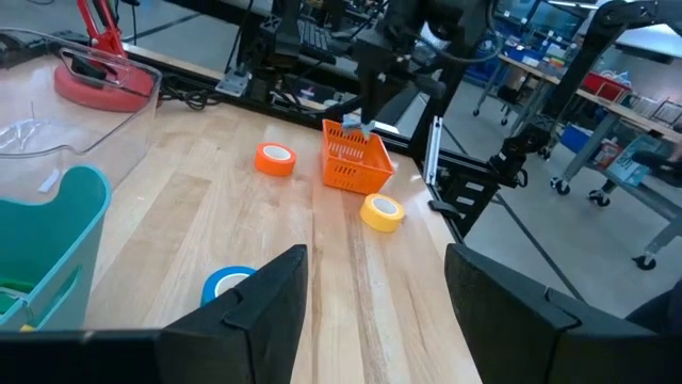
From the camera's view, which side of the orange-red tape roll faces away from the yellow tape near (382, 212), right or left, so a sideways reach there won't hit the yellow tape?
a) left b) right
a
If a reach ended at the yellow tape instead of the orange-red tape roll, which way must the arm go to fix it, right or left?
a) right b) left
b
